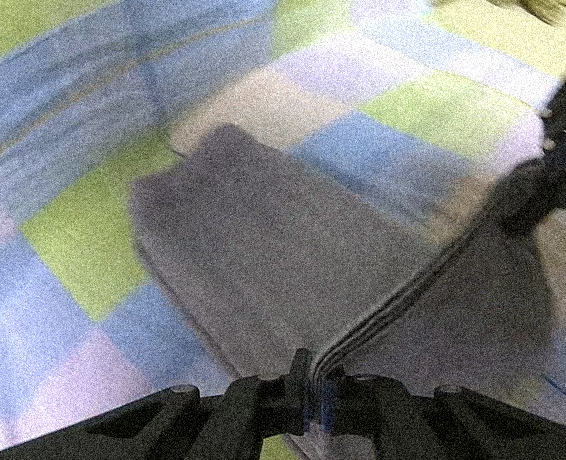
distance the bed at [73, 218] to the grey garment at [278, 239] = 19.2 centimetres
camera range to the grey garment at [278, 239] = 30.0 centimetres
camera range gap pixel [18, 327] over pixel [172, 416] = 20.0 centimetres
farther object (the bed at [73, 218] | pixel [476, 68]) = pixel [476, 68]
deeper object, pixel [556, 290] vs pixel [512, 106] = pixel [512, 106]
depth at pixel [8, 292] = 28.7 centimetres
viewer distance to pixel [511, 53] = 57.5 centimetres
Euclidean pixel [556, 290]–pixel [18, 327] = 44.5 centimetres
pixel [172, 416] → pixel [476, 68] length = 56.9 centimetres
